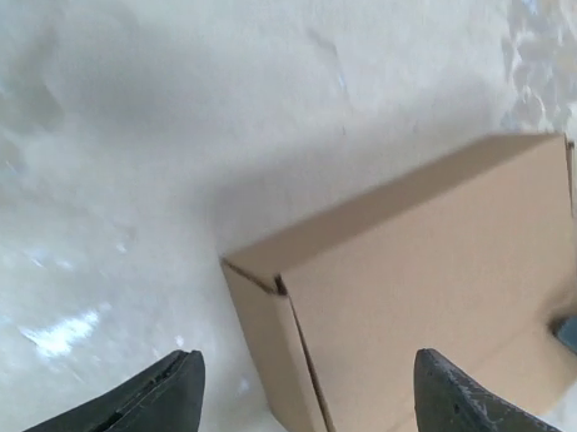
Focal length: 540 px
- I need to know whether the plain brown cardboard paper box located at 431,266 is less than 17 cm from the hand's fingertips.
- Yes.
